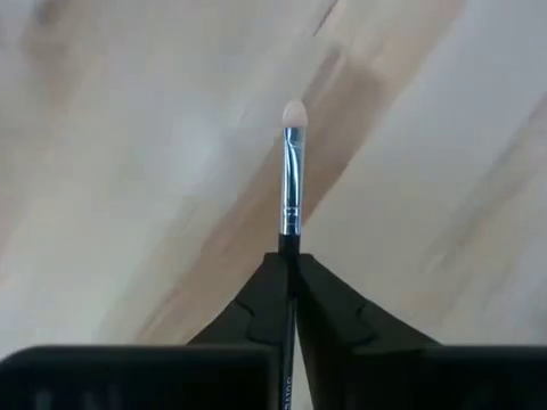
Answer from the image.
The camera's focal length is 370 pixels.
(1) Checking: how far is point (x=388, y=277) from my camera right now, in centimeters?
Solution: Roughly 14.9 centimeters
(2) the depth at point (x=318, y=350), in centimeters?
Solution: Roughly 7.8 centimeters
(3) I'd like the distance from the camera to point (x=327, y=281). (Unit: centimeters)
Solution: Roughly 8.6 centimeters
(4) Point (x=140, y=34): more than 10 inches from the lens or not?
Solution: No
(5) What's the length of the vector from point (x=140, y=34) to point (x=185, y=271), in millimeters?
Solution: Roughly 95 millimeters
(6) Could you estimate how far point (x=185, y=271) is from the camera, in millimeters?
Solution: Roughly 149 millimeters
